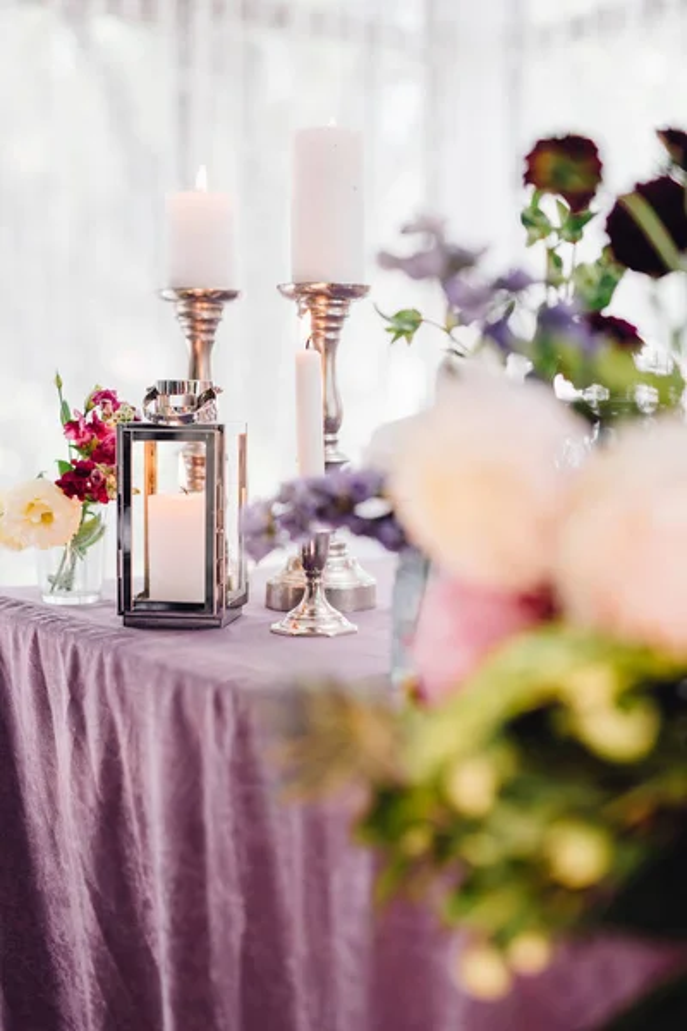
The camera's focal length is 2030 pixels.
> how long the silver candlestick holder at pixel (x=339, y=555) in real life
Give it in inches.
11.7 in
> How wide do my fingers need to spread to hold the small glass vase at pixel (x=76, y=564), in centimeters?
6.5 cm
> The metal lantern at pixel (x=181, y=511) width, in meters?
0.106 m
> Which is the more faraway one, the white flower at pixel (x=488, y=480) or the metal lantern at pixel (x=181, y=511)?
the metal lantern
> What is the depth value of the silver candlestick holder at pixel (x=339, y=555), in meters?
1.945 m
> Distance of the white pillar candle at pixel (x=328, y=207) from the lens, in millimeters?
1819 mm
